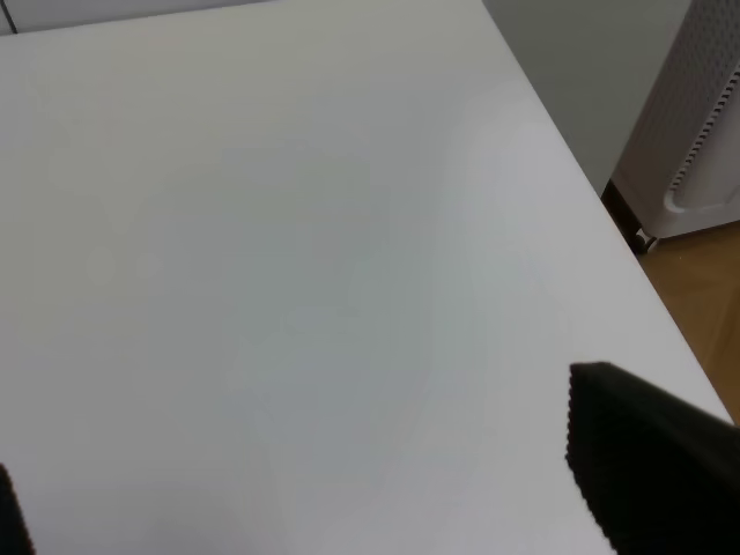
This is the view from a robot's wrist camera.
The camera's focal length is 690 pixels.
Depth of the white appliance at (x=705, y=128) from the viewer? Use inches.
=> 41.8 inches
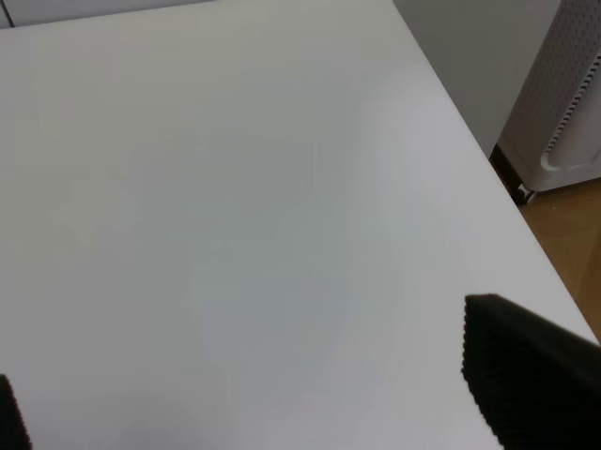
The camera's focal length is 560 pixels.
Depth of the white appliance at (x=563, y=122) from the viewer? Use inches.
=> 43.7 inches
